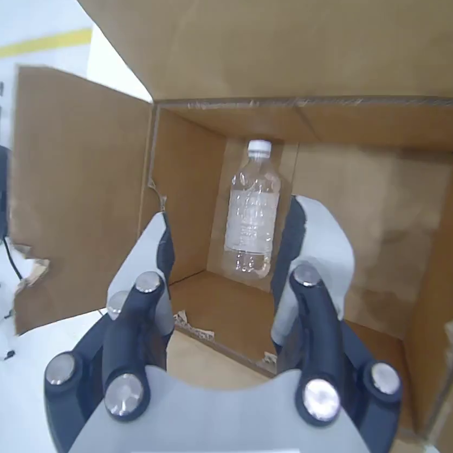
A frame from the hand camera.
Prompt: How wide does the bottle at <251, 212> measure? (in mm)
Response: It's about 65 mm across.

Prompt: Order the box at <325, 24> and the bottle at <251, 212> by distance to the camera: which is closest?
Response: The box is the nearer one.

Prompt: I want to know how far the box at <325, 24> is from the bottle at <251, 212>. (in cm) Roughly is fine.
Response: About 23 cm apart.

